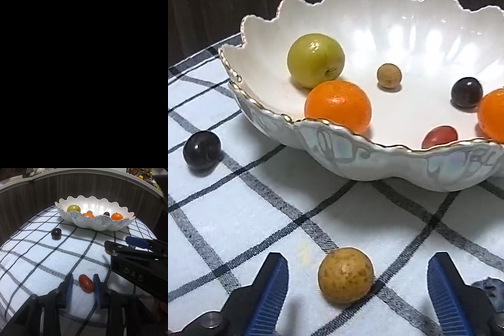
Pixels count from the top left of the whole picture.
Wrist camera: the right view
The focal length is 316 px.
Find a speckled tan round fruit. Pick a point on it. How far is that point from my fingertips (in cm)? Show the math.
Where the fingertips would meet: at (360, 262), depth ~ 12.9 cm
Speckled tan round fruit: at (346, 276), depth ~ 13.4 cm
Ahead = object depth - fingertip depth = 13.4 - 12.9 = 0.5 cm
Right of the fingertips ~ -0.6 cm
Down from the fingertips ~ 0.8 cm
Total distance = sqrt(ahead**2 + right**2 + down**2) = sqrt(0.5**2 + (-0.6)**2 + 0.8**2) = 1.1 cm
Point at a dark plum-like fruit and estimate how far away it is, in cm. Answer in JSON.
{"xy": [203, 151], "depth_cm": 19.5}
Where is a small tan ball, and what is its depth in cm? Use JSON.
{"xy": [388, 76], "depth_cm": 25.8}
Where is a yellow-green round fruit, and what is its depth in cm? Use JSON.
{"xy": [315, 61], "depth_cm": 23.6}
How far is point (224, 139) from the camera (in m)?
0.229
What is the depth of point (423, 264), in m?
0.161
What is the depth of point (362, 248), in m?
0.167
